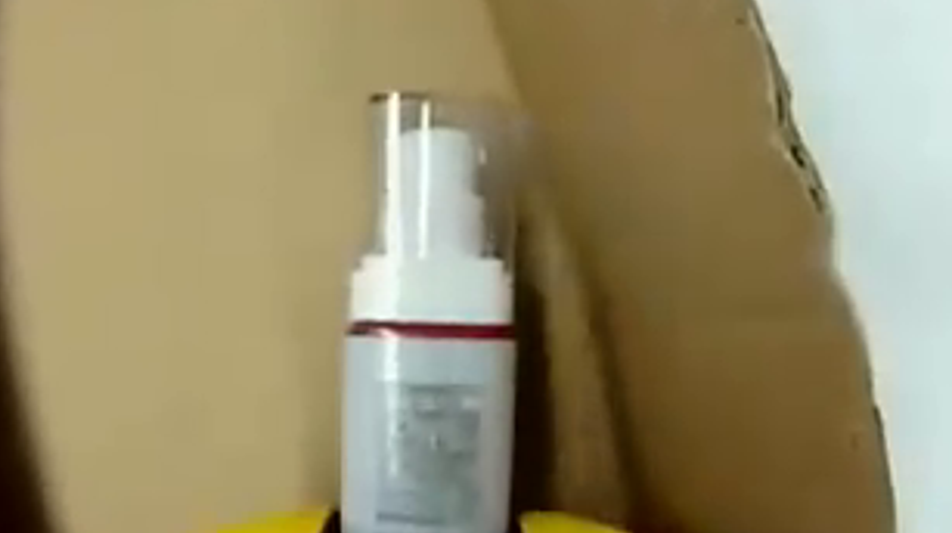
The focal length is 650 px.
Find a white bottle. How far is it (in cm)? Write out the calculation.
Position in the image: (429, 466)
Endpoints: (341, 415), (511, 419)
Apparent size = √((511 − 341)² + (419 − 415)²) = 170 px
True size ≈ 2.6 cm
Depth = focal length × true size ÷ apparent size = 650 × 2.6 ÷ 170 = 9.9 cm
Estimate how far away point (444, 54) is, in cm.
13.8
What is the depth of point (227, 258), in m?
0.13
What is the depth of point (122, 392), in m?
0.13
